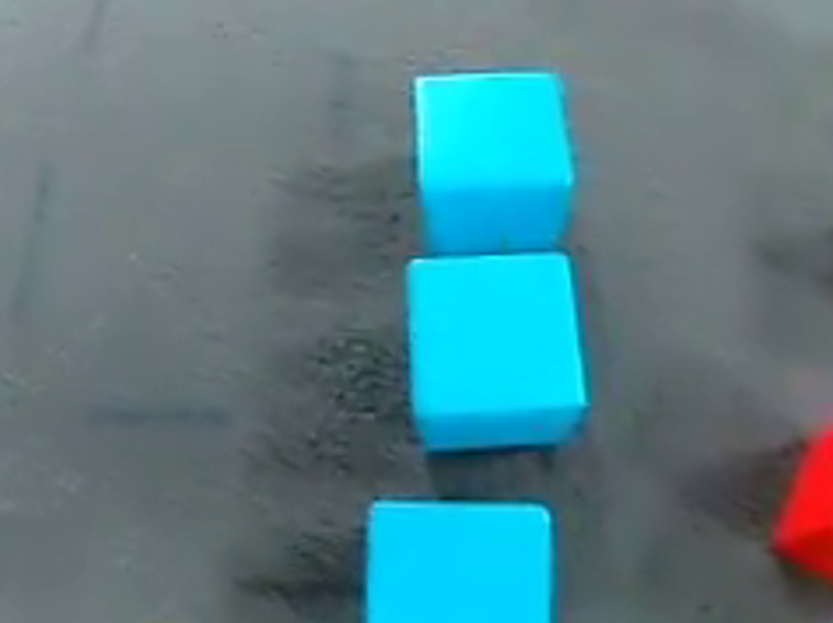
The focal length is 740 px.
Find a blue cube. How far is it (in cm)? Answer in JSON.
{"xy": [460, 568], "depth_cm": 11.9}
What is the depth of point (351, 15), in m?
0.192
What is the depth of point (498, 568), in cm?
12.0
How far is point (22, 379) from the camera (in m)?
0.159
